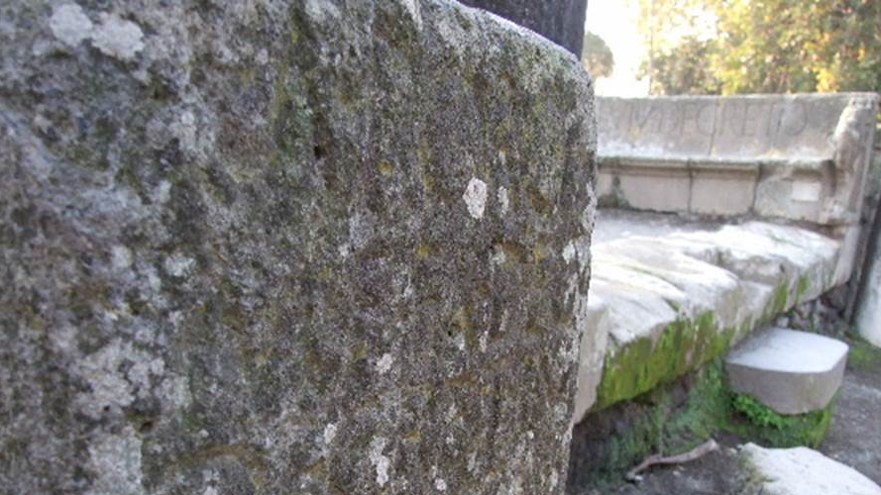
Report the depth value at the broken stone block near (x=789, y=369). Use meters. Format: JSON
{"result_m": 4.688}
